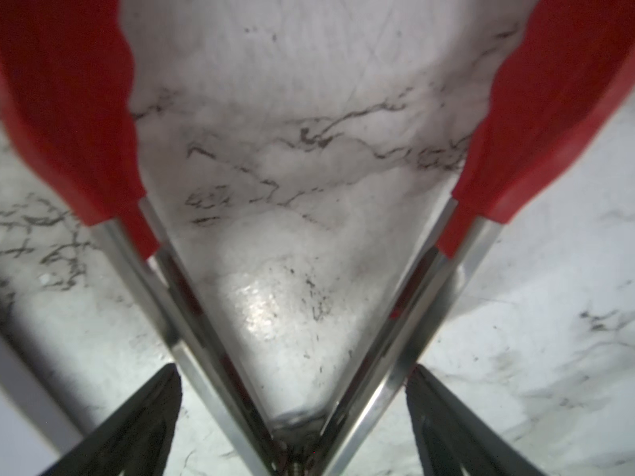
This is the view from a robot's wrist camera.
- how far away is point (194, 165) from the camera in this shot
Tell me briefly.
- 7.4 cm from the camera.
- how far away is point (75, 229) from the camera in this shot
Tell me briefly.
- 7.6 cm from the camera.
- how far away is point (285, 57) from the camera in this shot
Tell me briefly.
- 6.8 cm from the camera.
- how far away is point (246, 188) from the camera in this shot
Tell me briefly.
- 7.9 cm from the camera.
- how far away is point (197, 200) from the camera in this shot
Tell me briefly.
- 7.8 cm from the camera.
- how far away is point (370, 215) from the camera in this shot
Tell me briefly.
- 8.7 cm from the camera.
